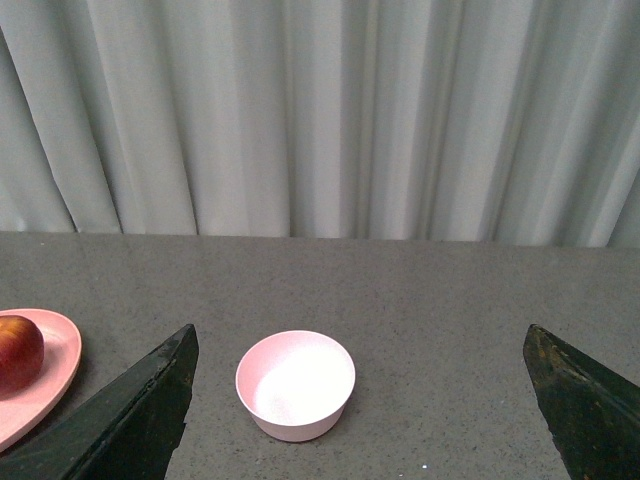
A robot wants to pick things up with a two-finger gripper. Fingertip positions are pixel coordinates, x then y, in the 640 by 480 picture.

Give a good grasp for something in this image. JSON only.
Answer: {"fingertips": [[328, 387], [362, 385]]}

